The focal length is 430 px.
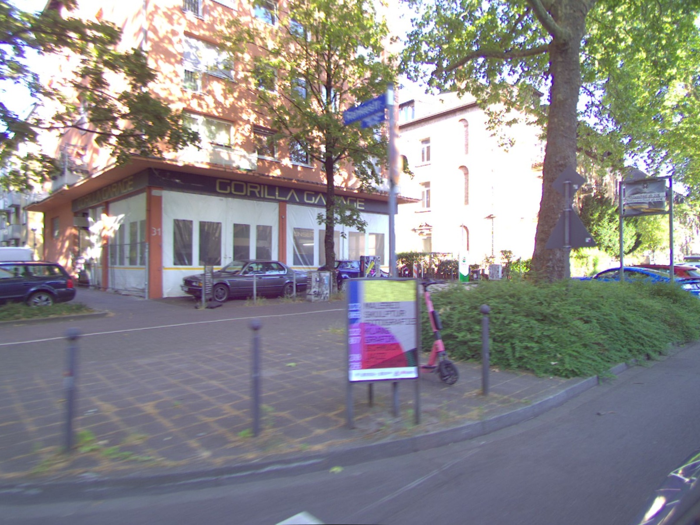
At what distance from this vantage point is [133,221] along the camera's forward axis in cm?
1684

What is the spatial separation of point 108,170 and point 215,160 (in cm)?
409

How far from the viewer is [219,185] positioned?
1681 centimetres

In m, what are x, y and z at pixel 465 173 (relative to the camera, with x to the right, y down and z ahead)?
(8.88, -6.59, 33.65)

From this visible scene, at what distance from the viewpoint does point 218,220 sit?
1701 centimetres

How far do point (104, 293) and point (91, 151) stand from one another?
7.14 m

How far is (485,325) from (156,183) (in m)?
12.9

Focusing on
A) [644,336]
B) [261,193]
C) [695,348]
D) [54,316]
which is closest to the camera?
[644,336]

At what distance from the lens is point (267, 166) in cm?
1832

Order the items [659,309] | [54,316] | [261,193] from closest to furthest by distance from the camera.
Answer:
[659,309] → [54,316] → [261,193]

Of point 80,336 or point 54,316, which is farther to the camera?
point 54,316

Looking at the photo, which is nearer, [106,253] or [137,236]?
[137,236]

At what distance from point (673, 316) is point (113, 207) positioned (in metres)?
19.5

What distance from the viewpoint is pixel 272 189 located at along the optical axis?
1856 cm

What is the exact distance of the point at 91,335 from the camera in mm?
8167

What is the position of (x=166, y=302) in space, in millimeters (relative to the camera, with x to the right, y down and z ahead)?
(-6092, 1261, 14228)

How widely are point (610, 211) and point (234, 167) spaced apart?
3407 cm

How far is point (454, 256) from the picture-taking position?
101 ft

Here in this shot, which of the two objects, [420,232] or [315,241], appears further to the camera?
[420,232]

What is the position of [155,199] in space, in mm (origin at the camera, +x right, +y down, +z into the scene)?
(-6970, -2174, 15332)

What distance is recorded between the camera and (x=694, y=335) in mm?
8835

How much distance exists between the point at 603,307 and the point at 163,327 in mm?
8252

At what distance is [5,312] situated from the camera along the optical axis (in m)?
9.97
